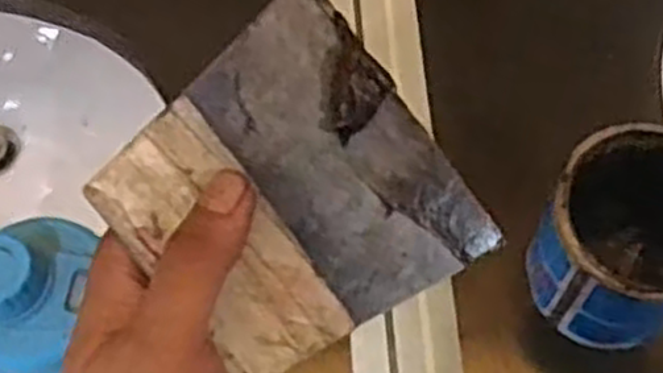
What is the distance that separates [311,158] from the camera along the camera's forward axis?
0.313 m

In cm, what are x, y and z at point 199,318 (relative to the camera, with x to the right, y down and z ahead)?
(-3.9, 3.9, 28.2)

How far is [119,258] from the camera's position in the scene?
11.88 inches

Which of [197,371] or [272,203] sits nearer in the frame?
[197,371]

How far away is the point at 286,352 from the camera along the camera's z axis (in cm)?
30.8

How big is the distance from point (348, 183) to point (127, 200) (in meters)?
0.071

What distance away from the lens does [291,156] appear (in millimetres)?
312

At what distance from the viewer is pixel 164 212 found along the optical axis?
0.302 meters

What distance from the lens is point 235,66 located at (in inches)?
12.15

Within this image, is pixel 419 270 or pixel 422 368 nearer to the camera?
pixel 419 270

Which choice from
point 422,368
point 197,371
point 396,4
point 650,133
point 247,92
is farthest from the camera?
point 396,4

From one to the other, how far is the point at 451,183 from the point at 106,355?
0.125 meters

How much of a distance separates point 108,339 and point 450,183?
122 mm

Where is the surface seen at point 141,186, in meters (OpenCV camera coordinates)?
(-0.059, 0.000, 0.300)

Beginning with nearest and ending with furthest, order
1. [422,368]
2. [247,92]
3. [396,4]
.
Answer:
1. [247,92]
2. [422,368]
3. [396,4]

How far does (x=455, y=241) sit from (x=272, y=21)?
0.096 metres

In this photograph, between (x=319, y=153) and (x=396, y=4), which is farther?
(x=396, y=4)

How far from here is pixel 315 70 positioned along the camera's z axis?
31.4cm

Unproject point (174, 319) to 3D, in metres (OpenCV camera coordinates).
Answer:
(-0.045, 0.039, 0.278)

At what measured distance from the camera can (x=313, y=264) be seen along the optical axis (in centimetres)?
31.3

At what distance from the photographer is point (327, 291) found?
0.312m

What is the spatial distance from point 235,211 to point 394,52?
45.7cm

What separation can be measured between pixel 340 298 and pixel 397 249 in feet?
0.082
